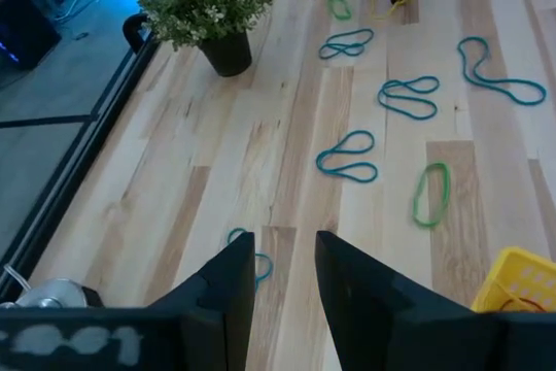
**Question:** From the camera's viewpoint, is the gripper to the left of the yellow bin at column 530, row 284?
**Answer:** Yes.

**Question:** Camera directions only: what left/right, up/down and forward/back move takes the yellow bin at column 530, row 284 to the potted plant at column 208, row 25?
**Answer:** 26.6 cm left, 27.9 cm up, 17.5 cm forward.

